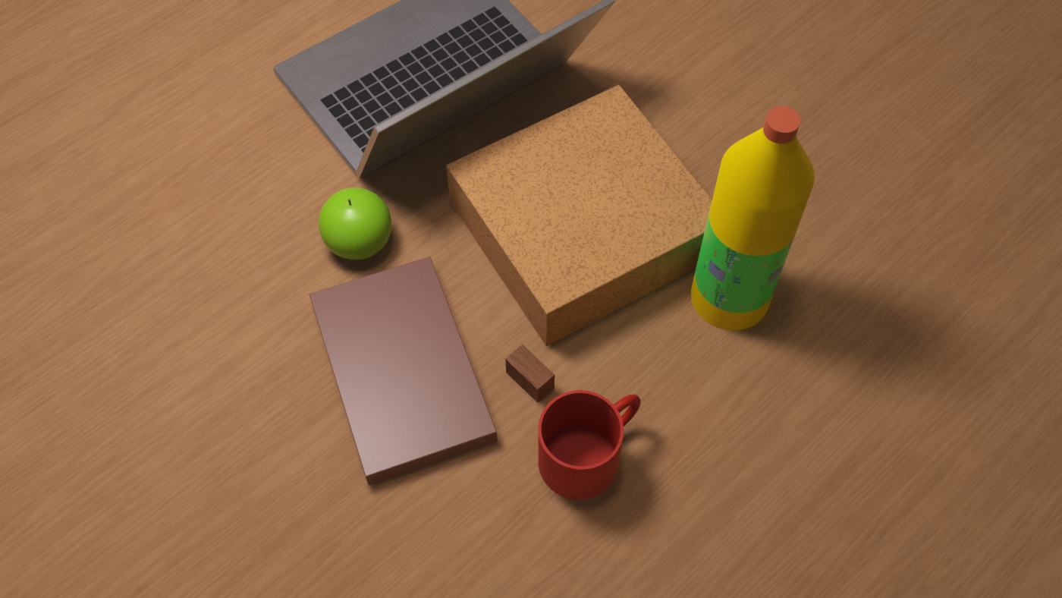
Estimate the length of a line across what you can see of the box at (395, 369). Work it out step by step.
Actual size ≈ 13.9 cm
Opposite edges: (339, 389), (464, 347)
Size in pixels = sqrt((464 - 339)^2 + (389 - 347)^2) = 132 px
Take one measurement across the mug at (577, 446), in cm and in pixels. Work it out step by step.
Actual size ≈ 10.9 cm
Opposite edges: (560, 495), (596, 393)
Size in pixels = sqrt((596 - 560)^2 + (495 - 393)^2) = 108 px
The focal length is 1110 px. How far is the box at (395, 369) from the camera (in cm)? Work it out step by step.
Depth = focal length * actual size / size in pixels = 1110 * 13.9 / 132 = 116.9 cm
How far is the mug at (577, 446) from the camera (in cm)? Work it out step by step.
Depth = focal length * actual size / size in pixels = 1110 * 10.9 / 108 = 112.0 cm
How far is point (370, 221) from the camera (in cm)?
121.8
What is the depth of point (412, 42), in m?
1.419
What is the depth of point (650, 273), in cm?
120.8
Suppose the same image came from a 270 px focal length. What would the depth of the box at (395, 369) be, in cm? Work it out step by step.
Depth = focal length * actual size / size in pixels = 270 * 13.9 / 132 = 28.4 cm
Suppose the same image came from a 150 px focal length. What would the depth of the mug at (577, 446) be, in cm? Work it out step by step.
Depth = focal length * actual size / size in pixels = 150 * 10.9 / 108 = 15.1 cm
